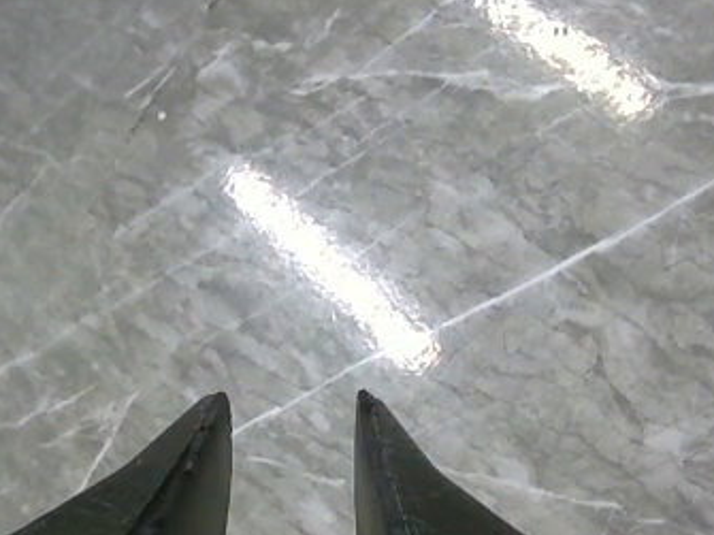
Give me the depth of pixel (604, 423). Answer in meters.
It's 0.294 meters away.

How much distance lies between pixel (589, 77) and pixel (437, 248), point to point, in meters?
I'd say 0.080 meters.

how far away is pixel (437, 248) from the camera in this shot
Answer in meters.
It's about 0.320 meters away.

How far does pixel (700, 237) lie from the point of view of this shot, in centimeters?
28.2 centimeters from the camera.

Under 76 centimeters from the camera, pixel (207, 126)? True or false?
true

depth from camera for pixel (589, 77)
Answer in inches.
The camera is 11.7 inches from pixel (589, 77).

